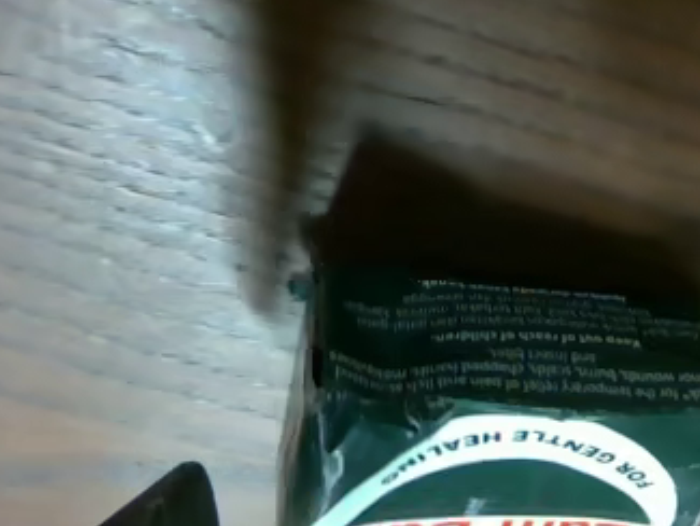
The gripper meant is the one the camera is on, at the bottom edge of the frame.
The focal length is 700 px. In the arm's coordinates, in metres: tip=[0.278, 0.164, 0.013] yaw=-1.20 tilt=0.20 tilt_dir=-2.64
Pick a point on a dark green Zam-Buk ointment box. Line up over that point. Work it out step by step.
Dark green Zam-Buk ointment box: pixel (513, 412)
Where the gripper would land: (440, 508)
Offset right in the image ≈ 0.008 m
Offset up in the image ≈ 0.023 m
Image right, in the arm's axes = (cos(yaw), sin(yaw)) = (cos(-1.20), sin(-1.20)) = (0.362, -0.932)
Image up, in the arm's axes = (-sin(yaw), cos(yaw)) = (0.932, 0.362)
Move = offset right · image right + offset up · image up = 0.008 · (0.362, -0.932) + 0.023 · (0.932, 0.362) = (0.024, 0.001) m
New position = tip + move = (0.278, 0.164) + (0.024, 0.001) = (0.302, 0.165) m
Distance to move = √(0.024² + 0.001²) = 0.024 m
Already lined up (within 0.02 m)? 0.024 ≥ 0.02, so no
